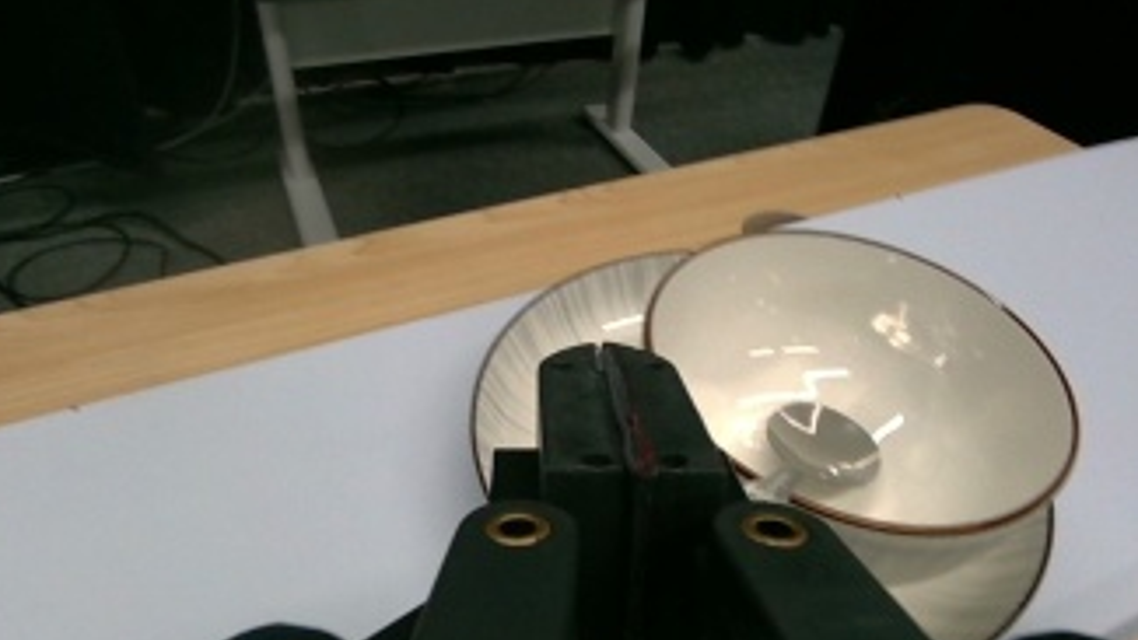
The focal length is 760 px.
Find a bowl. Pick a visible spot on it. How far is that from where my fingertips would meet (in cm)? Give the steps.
Where the fingertips would meet: at (590, 424), depth ≈ 11.4 cm
Bowl: at (877, 386), depth ≈ 24.5 cm
Ahead = object depth - fingertip depth = 24.5 - 11.4 = 13.1 cm
Right of the fingertips ≈ 10.4 cm
Down from the fingertips ≈ -0.4 cm
Straight-line distance = √(ahead² + right² + down²) = √(13.1² + 10.4² + (-0.4)²) = 16.7 cm
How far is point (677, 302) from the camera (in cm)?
23.1
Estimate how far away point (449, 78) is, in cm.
202.7
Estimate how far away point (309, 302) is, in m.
0.365
